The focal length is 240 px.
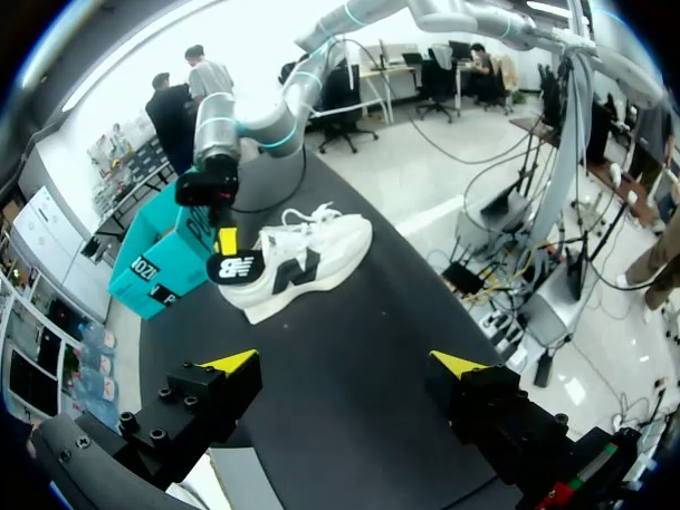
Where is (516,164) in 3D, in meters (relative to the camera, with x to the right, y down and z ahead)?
(1.782, -0.948, 1.774)

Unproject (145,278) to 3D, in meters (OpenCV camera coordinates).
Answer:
(-0.445, 0.047, 0.402)

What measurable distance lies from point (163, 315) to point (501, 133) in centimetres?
355.1

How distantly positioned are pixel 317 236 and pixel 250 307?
0.166 meters

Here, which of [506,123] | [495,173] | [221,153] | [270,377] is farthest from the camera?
[506,123]

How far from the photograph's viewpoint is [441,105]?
8.733 ft

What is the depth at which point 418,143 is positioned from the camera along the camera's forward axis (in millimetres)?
2271

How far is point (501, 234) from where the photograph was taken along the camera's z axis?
2.936ft

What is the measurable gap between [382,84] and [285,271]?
3402 millimetres

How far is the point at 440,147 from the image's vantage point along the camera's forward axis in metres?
2.141

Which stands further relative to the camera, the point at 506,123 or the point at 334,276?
the point at 506,123

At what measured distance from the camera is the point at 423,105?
2.776 m

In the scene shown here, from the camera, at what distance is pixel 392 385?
0.282 meters

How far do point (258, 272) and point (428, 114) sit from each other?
11.628ft

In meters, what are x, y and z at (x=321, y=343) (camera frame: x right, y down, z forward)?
(-0.030, 0.137, 0.348)

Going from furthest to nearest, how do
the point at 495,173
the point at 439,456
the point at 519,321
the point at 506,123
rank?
the point at 506,123 > the point at 495,173 > the point at 519,321 > the point at 439,456

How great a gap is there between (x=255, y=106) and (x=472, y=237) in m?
1.024

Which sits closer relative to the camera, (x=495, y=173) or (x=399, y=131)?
(x=495, y=173)

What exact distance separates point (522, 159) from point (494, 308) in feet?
6.678

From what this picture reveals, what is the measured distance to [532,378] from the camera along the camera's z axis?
2.243ft

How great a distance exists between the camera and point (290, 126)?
429 millimetres

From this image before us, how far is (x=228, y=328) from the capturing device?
402 millimetres

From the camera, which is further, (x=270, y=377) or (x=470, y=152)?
(x=470, y=152)
